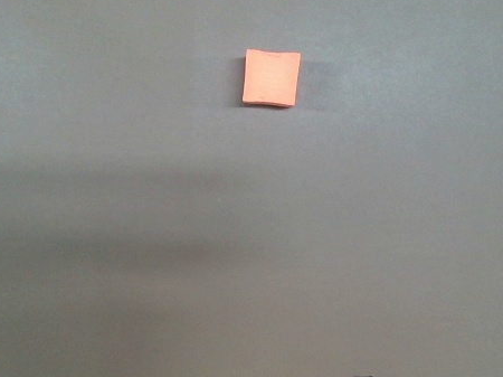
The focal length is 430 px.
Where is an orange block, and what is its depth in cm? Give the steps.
Location: (272, 76)
Endpoints: (244, 76), (297, 80)
Size in pixels = sqrt((297 - 244)**2 + (80 - 76)**2) = 53 px
True size ~ 6.4 cm
Depth = focal length * true size / size in pixels = 430 * 6.4 / 53 = 51.9 cm
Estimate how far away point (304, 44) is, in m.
0.546
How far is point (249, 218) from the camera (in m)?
0.605
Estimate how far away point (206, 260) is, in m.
0.622
